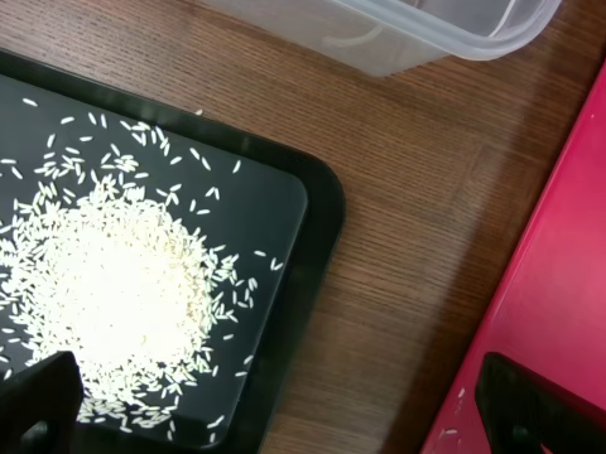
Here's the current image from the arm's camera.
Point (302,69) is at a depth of 206 mm.
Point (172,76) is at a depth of 197 mm.
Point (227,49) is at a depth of 199 mm.
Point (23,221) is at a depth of 195 mm.
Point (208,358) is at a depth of 222 mm.
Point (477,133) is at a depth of 224 mm.
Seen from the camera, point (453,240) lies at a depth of 233 mm.
